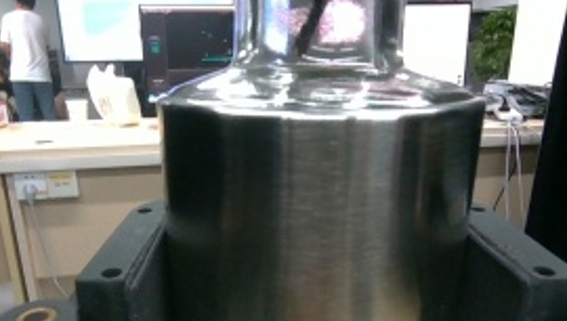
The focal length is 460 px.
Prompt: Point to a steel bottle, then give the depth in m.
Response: (x=313, y=259), 0.065 meters

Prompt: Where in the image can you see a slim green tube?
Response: I can't tell, because I don't see any slim green tube.

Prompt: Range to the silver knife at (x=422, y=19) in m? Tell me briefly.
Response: I can't see the silver knife here.

